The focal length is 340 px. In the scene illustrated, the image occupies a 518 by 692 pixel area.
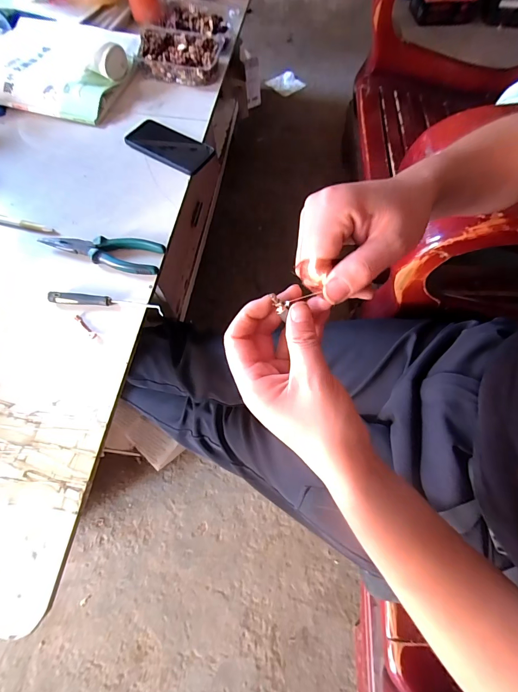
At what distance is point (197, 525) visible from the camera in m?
0.786

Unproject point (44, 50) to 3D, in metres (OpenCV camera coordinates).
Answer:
(-0.421, -0.585, 0.660)

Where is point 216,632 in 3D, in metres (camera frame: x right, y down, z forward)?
(-0.080, 0.556, 0.718)

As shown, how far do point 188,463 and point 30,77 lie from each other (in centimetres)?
84.1

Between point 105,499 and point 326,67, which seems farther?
point 326,67

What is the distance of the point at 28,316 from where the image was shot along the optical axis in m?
0.482

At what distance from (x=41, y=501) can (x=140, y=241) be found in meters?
0.352

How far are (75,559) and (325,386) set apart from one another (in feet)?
2.608

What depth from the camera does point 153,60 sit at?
0.637 m

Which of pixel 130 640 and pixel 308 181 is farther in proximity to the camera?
pixel 308 181

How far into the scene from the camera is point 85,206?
561 millimetres

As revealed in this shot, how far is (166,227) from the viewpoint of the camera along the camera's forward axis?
534 millimetres

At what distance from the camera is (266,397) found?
23.1 centimetres

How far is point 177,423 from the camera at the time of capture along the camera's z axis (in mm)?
641

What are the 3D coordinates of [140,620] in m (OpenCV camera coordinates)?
(-0.231, 0.534, 0.729)

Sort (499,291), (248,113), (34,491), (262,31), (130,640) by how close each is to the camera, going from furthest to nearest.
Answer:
(262,31), (248,113), (499,291), (130,640), (34,491)

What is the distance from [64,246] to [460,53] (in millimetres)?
2181

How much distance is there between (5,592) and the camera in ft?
1.237

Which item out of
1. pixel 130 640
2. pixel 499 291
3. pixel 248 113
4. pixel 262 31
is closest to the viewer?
pixel 130 640

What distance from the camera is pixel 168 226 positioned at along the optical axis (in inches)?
21.06

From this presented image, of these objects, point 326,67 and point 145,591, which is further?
point 326,67

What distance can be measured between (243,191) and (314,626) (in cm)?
115.9

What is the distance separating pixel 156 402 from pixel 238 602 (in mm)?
446
